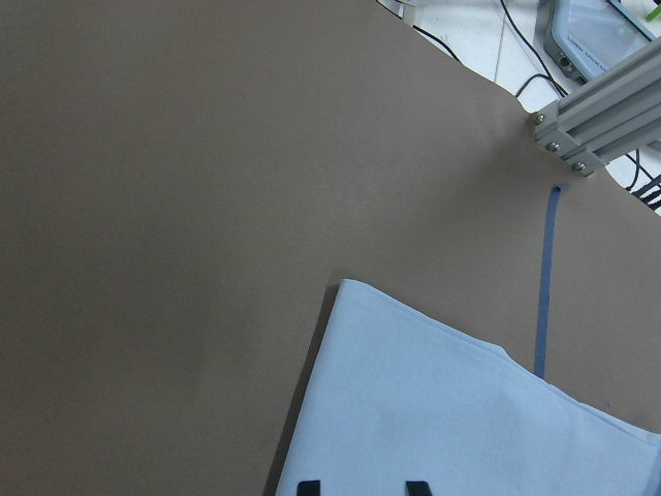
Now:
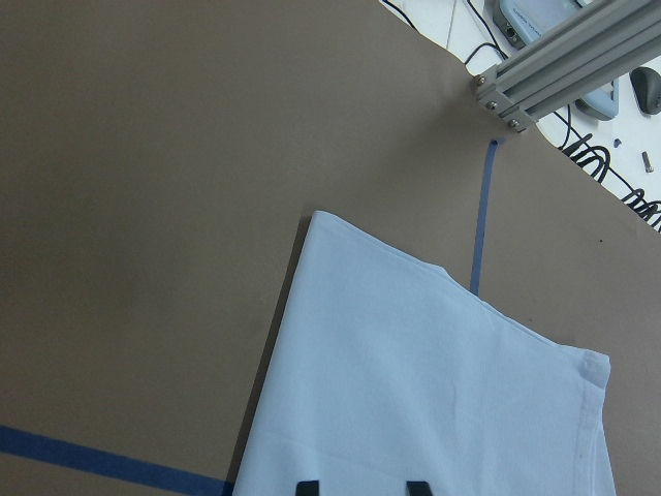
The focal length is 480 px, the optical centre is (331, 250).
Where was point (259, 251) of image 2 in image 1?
[273, 335]
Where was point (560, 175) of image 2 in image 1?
[635, 225]
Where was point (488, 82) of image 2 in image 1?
[548, 120]
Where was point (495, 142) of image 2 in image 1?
[557, 188]
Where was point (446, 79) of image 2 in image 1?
[499, 117]
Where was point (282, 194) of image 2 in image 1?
[303, 262]
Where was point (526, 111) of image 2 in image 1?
[594, 152]
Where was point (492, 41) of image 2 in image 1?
[544, 72]
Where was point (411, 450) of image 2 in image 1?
out of view
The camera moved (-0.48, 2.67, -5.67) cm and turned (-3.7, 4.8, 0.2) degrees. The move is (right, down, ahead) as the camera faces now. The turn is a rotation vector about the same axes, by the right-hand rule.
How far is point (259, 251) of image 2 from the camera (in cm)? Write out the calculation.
In image 1: (273, 335)
Lens distortion: small
Without the rotation = (273, 335) rotated by (3.7, -4.8, -0.2) degrees = (233, 305)
Disparity in y = 305 - 251 = 54 px
Pixels from centre = 305 - 250 = 55 px
Depth = (focal length * move down - pixels from centre * move ahead) / disparity = (480 * 2.67 - 55 * (-5.67)) / 54 = (1281.6 - (-311.85)) / 54 = 1593.45 / 54 = 29.5 cm
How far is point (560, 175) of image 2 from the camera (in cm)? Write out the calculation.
In image 1: (635, 225)
Lens distortion: small
Without the rotation = (635, 225) rotated by (3.7, -4.8, -0.2) degrees = (583, 195)
Disparity in x = 583 - 560 = 23 px
Pixels from centre = 583 - 331 = 252 px
Depth = (focal length * move right - pixels from centre * move ahead) / disparity = (480 * (-0.48) - 252 * (-5.67)) / 23 = (-230.4 - (-1428.84)) / 23 = 1198.44 / 23 = 52.1 cm
